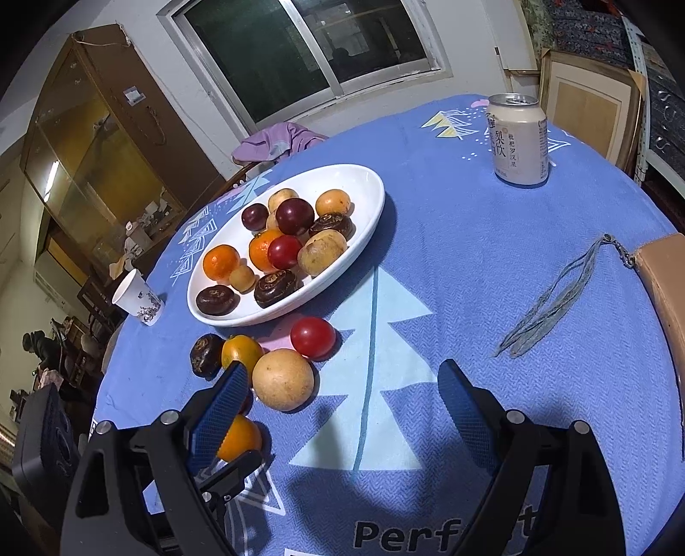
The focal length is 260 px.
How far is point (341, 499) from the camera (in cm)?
12.0
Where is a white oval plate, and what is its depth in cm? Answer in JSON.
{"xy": [362, 184], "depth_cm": 28.6}
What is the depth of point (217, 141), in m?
1.184
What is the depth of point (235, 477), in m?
0.121
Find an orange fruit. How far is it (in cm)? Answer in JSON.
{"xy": [260, 244], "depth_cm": 24.9}
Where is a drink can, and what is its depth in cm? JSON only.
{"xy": [517, 122], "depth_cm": 16.1}
